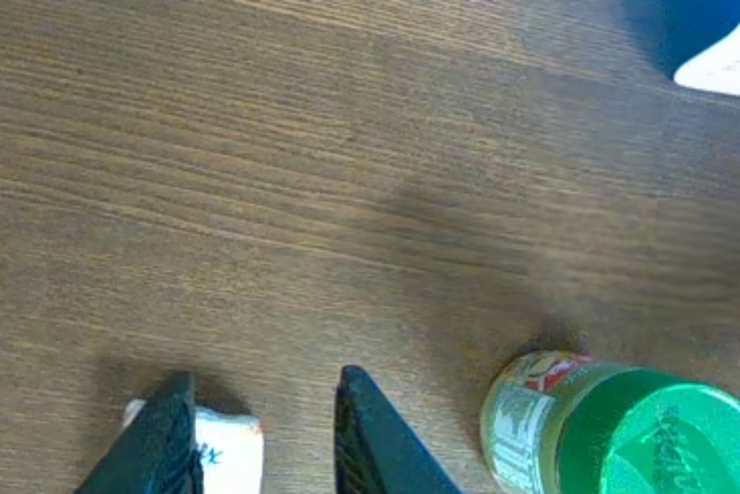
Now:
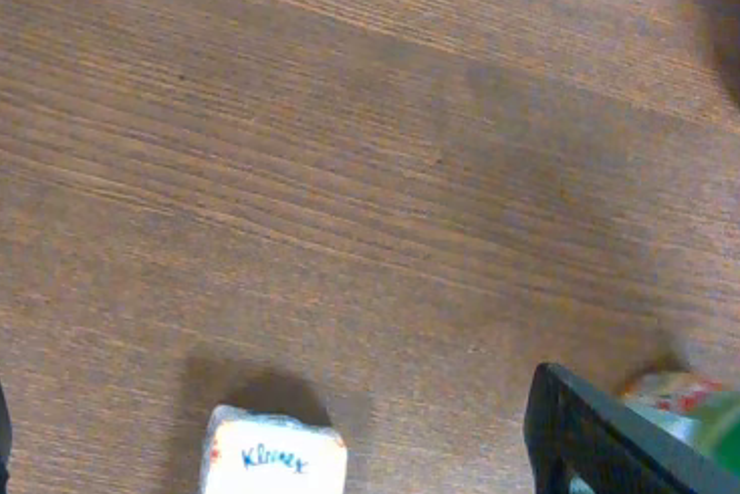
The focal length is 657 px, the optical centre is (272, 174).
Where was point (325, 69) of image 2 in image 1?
[227, 54]
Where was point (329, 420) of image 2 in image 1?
[248, 408]
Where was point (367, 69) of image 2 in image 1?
[271, 51]
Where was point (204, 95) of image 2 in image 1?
[104, 88]
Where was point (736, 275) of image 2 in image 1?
[659, 234]
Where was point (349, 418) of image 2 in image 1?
[270, 404]
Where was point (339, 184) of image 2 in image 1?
[247, 169]
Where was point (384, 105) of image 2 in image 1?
[289, 87]
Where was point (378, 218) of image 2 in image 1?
[289, 201]
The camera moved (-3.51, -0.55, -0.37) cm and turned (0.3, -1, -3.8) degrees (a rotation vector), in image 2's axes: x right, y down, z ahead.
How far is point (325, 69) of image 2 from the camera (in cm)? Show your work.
Match in image 1: (227, 54)
Lens distortion: small
With the camera's turn undone = (227, 54) rotated by (-0.3, 1, 3.8) degrees = (246, 55)
Parallax in x = 246 − 325 = -79 px
Pixels from centre = 246 − 272 = -26 px
Depth = (focal length × move right − pixels from centre × move ahead) ÷ parallax = (657 × (-3.51) − (-26) × (-0.37)) ÷ (-79) = (-2306.07 − 9.62) ÷ (-79) = -2315.69 ÷ (-79) = 29.3 cm
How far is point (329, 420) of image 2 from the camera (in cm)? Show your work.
Match in image 1: (248, 408)
Lens distortion: small
With the camera's turn undone = (248, 408) rotated by (-0.3, 1, 3.8) degrees = (244, 410)
Parallax in x = 244 − 329 = -85 px
Pixels from centre = 244 − 272 = -28 px
Depth = (focal length × move right − pixels from centre × move ahead) ÷ parallax = (657 × (-3.51) − (-28) × (-0.37)) ÷ (-85) = (-2306.07 − 10.36) ÷ (-85) = -2316.43 ÷ (-85) = 27.3 cm
